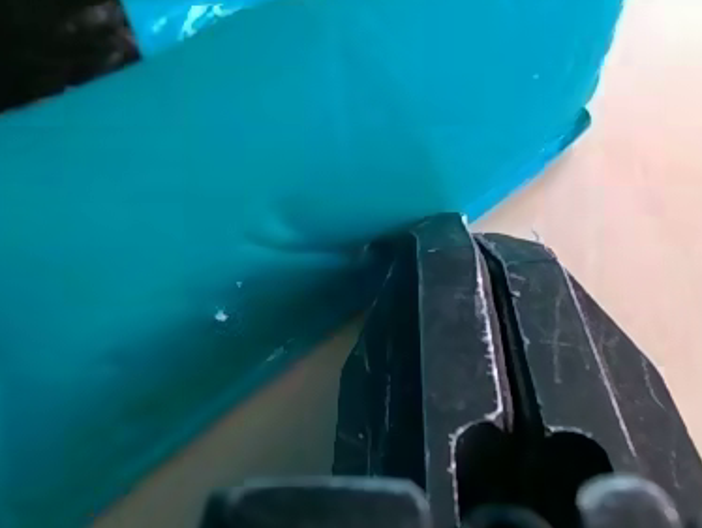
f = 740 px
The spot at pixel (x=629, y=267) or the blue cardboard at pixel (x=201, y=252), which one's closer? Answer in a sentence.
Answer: From the camera's viewpoint, the closer of the blue cardboard at pixel (x=201, y=252) and the spot at pixel (x=629, y=267) is the blue cardboard at pixel (x=201, y=252).
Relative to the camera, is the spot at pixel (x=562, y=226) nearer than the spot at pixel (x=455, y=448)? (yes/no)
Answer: No
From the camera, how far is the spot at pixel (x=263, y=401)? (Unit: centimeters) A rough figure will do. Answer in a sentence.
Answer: The camera depth at the spot at pixel (x=263, y=401) is 10 cm.
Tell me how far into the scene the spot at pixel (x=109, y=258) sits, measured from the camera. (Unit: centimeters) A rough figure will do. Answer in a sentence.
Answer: The distance between the lens and the spot at pixel (x=109, y=258) is 7 cm.
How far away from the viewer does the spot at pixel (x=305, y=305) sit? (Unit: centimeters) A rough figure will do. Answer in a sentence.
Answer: The spot at pixel (x=305, y=305) lies at roughly 9 cm from the camera.
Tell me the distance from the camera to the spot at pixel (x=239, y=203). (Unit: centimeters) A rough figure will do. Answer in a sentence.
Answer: The range from the camera to the spot at pixel (x=239, y=203) is 7 cm.
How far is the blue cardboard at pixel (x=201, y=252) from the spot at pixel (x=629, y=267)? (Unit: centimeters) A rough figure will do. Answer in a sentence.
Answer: In the real scene, the blue cardboard at pixel (x=201, y=252) and the spot at pixel (x=629, y=267) are separated by 8 cm, point to point.
